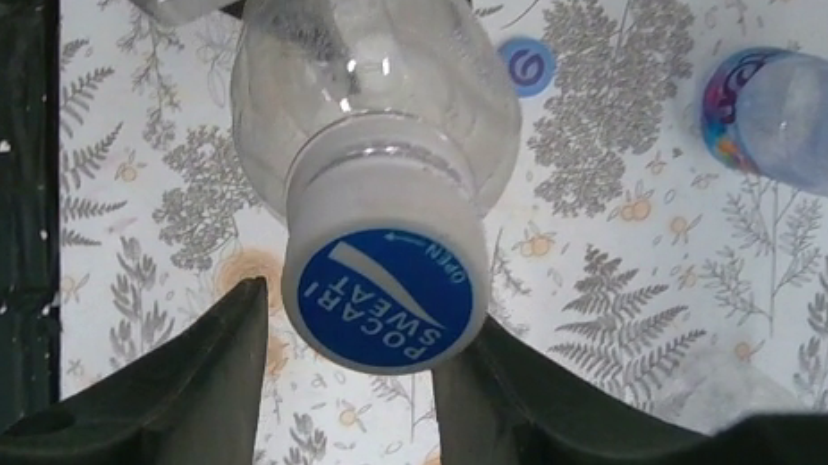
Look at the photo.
Carrying the blue label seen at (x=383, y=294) to the bottle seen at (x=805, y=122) means a horizontal move to the right in the frame.
the on-screen vertical direction for getting the bottle to the blue label is down
the depth move for the blue label to reach the bottle, relative to the camera, is farther
